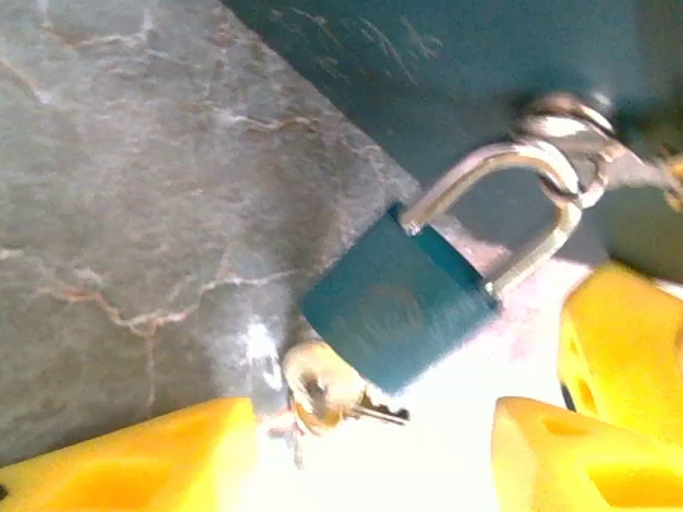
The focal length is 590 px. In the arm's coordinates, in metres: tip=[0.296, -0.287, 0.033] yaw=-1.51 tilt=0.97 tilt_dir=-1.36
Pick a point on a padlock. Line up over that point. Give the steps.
Padlock: at (404, 296)
Spot straight below the gripper: (270, 378)
Gap right in the picture ≈ 0.005 m
Gap up in the picture ≈ 0.022 m
Picture right, in the arm's axes = (cos(yaw), sin(yaw)) = (cos(-1.51), sin(-1.51)) = (0.061, -0.998)
Picture up, in the arm's axes = (-sin(yaw), cos(yaw)) = (0.998, 0.061)
Move = gap right × picture right + gap up × picture up = 0.005 × (0.061, -0.998) + 0.022 × (0.998, 0.061) = (0.022, -0.004) m
Goal = tip + move = (0.296, -0.287) + (0.022, -0.004) = (0.318, -0.291) m
Length of the move = √(0.022² + (-0.004)²) = 0.022 m
Lined up already (within 0.02 m)? 0.022 ≥ 0.02, so no
